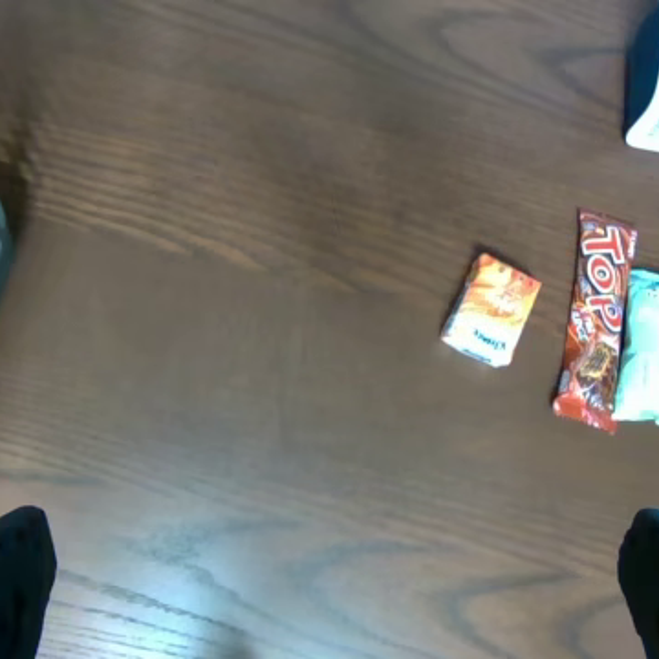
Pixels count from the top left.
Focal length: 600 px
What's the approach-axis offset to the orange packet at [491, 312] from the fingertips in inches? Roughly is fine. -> 14
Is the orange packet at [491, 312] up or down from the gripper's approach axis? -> down
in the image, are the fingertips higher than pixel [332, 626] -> yes
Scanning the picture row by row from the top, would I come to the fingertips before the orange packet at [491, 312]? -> no
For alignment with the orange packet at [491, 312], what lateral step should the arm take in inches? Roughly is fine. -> 5 right
